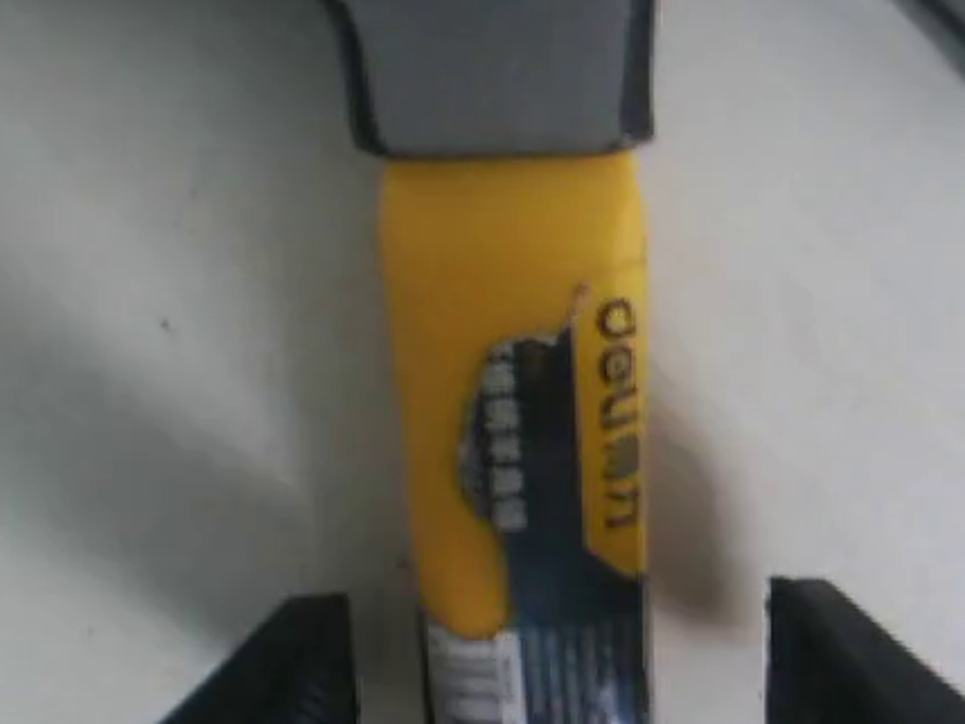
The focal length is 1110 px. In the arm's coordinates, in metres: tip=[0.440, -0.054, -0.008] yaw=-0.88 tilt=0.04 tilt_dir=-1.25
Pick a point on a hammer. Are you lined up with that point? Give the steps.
Hammer: at (492, 5)
Spot straight below the gripper: (557, 670)
Gap right in the picture: about -0.007 m
Gap up in the picture: about 0.069 m
Picture right, in the arm's axes = (cos(yaw), sin(yaw)) = (cos(-0.88), sin(-0.88)) = (0.637, -0.771)
Picture up, in the arm's axes = (-sin(yaw), cos(yaw)) = (0.771, 0.637)
Move = gap right * picture right + gap up * picture up = -0.007 * (0.637, -0.771) + 0.069 * (0.771, 0.637) = (0.049, 0.049) m
Goal = tip + move = (0.440, -0.054) + (0.049, 0.049) = (0.489, -0.005) m
Distance to move = sqrt(0.049^2 + 0.049^2) = 0.069 m
Lined up (within 0.02 m)? 0.069 >= 0.02, so no
